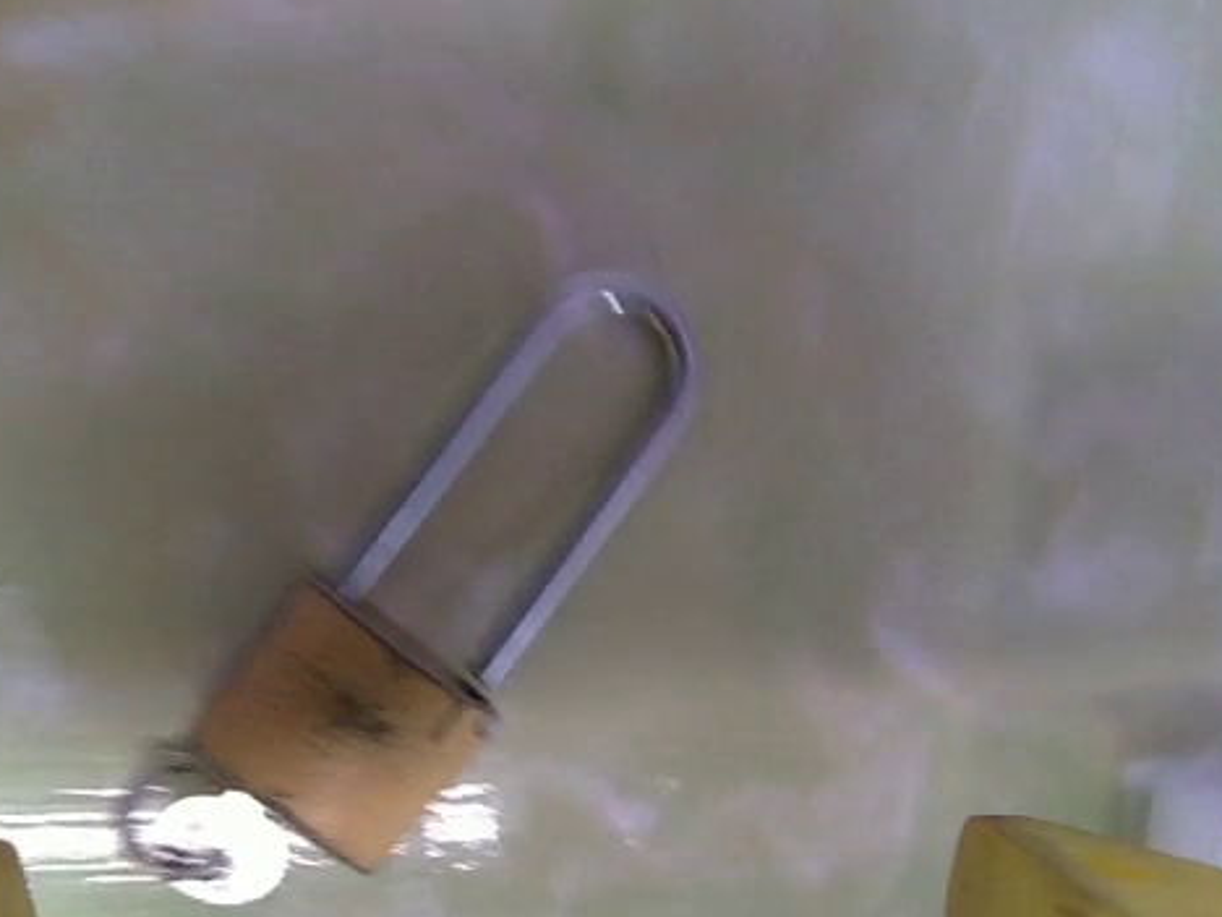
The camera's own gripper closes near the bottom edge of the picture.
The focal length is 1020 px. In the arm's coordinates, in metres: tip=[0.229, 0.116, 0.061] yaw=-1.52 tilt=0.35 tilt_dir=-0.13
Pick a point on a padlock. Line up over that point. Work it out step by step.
Padlock: at (338, 722)
Spot straight below the gripper: (470, 756)
Offset right in the image: about -0.016 m
Offset up in the image: about 0.005 m
Image right, in the arm's axes = (cos(yaw), sin(yaw)) = (cos(-1.52), sin(-1.52)) = (0.051, -0.999)
Image up, in the arm's axes = (-sin(yaw), cos(yaw)) = (0.999, 0.051)
Move = offset right * image right + offset up * image up = -0.016 * (0.051, -0.999) + 0.005 * (0.999, 0.051) = (0.004, 0.016) m
Goal = tip + move = (0.229, 0.116) + (0.004, 0.016) = (0.233, 0.132) m
Length of the move = sqrt(0.004^2 + 0.016^2) = 0.016 m
Already lined up (within 0.02 m)? 0.016 < 0.02, so yes
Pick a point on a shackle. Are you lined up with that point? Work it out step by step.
Shackle: at (604, 296)
Spot straight below the gripper: (470, 756)
Offset right in the image: about 0.020 m
Offset up in the image: about 0.056 m
Image right, in the arm's axes = (cos(yaw), sin(yaw)) = (cos(-1.52), sin(-1.52)) = (0.051, -0.999)
Image up, in the arm's axes = (-sin(yaw), cos(yaw)) = (0.999, 0.051)
Move = offset right * image right + offset up * image up = 0.020 * (0.051, -0.999) + 0.056 * (0.999, 0.051) = (0.057, -0.017) m
Goal = tip + move = (0.229, 0.116) + (0.057, -0.017) = (0.286, 0.099) m
Length of the move = sqrt(0.057^2 + (-0.017)^2) = 0.059 m
Lined up (within 0.02 m)? 0.059 >= 0.02, so no
